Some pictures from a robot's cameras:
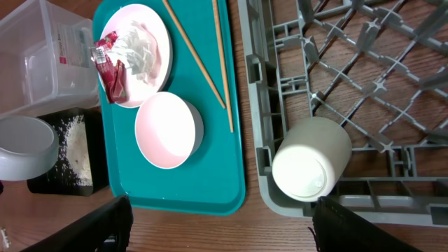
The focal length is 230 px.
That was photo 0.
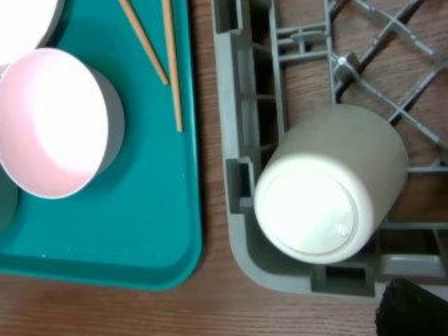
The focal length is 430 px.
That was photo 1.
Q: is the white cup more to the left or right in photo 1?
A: right
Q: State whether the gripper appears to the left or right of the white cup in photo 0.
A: left
